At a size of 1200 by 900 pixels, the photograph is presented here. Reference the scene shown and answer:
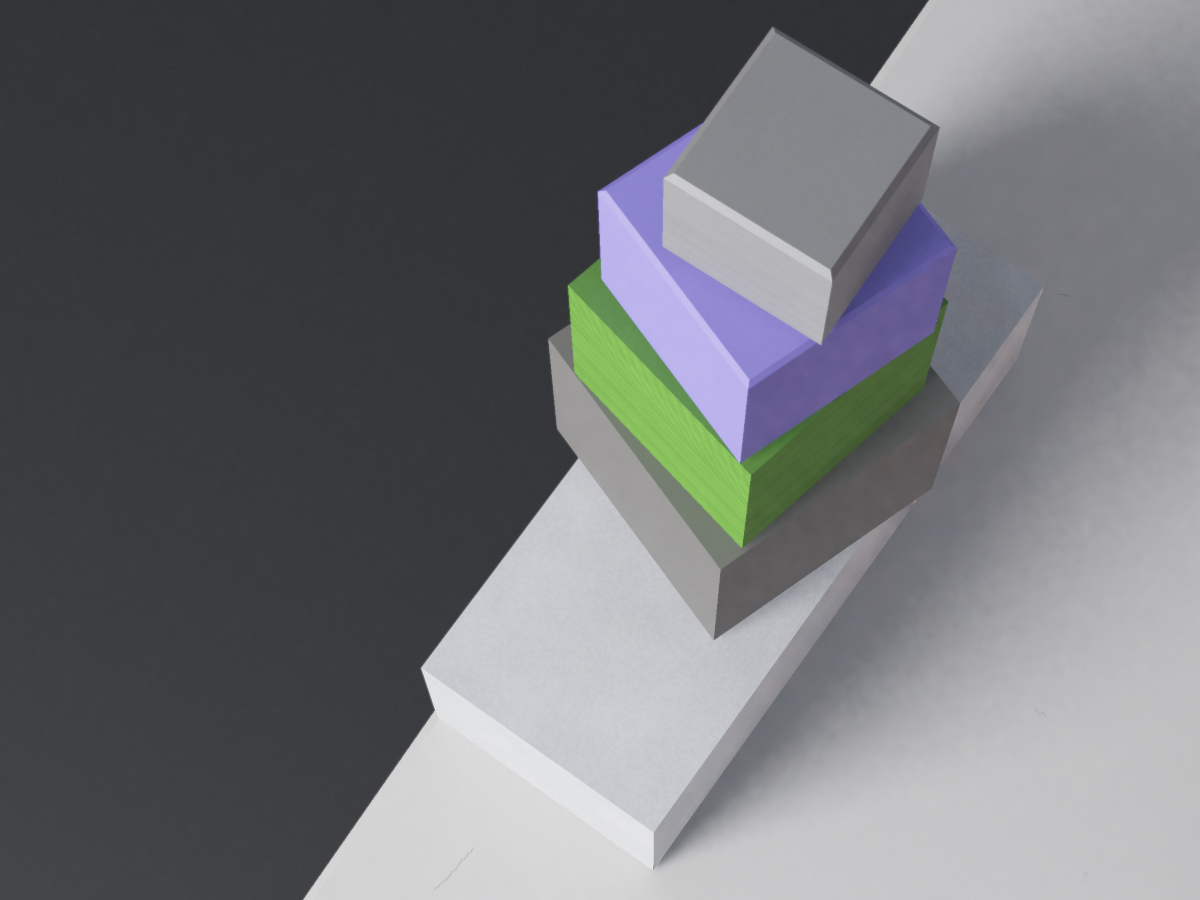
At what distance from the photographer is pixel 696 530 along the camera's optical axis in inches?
18.67

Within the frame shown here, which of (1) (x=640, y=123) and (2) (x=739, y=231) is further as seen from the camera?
(1) (x=640, y=123)

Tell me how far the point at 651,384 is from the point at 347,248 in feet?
2.867

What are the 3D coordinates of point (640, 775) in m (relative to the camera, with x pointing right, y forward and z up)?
(0.007, 0.513, -0.059)

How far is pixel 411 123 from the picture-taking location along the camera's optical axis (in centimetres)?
132.3

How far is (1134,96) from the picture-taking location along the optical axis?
59.9cm

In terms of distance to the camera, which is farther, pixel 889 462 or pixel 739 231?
pixel 889 462

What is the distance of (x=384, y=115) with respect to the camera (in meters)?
1.325

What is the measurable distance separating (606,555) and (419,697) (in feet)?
2.381

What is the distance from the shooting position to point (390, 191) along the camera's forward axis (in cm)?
131.3

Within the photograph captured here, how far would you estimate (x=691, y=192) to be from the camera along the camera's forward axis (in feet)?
1.243

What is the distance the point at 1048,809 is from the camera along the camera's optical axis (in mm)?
553

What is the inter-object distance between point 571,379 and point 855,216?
12.0cm

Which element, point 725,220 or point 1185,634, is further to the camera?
point 1185,634

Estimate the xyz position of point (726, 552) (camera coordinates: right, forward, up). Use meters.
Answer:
(0.021, 0.473, -0.017)

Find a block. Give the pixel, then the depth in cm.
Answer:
(797, 184), 37.8 cm

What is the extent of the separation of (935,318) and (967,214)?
0.164 m

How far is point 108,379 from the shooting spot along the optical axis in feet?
4.224
